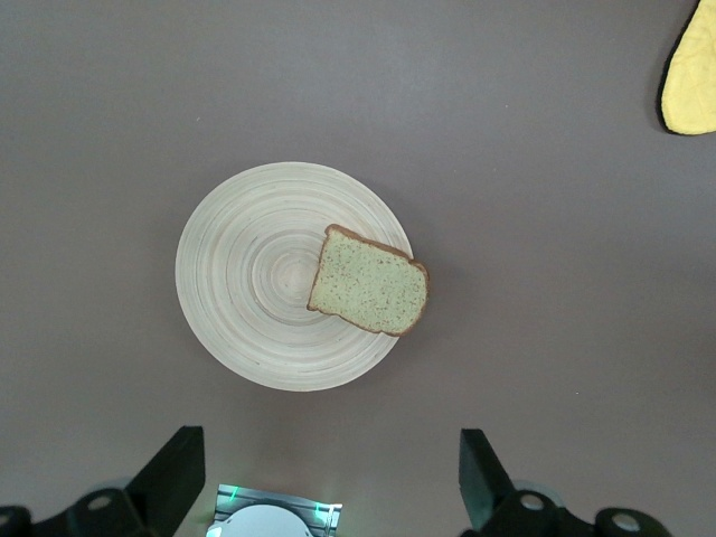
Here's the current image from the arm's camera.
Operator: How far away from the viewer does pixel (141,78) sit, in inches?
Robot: I'd say 20.1 inches.
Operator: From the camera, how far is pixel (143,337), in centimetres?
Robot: Its depth is about 60.7 centimetres.
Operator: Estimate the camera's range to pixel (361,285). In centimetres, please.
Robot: Close to 53.5 centimetres.
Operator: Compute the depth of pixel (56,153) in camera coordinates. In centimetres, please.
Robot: Around 53.6 centimetres.
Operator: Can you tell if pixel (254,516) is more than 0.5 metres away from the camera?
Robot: yes
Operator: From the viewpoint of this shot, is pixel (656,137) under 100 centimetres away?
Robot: yes
